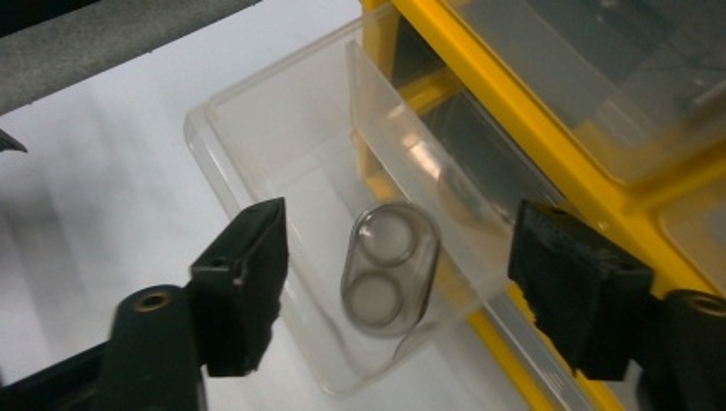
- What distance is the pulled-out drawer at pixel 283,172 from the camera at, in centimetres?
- approximately 22.0 centimetres
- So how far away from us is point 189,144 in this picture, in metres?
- approximately 0.145 metres
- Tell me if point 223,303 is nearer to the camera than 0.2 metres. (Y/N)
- Y
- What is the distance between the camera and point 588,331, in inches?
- approximately 2.8 inches
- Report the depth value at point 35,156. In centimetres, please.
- approximately 35.0 centimetres
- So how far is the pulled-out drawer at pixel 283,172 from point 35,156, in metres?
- approximately 0.295 metres
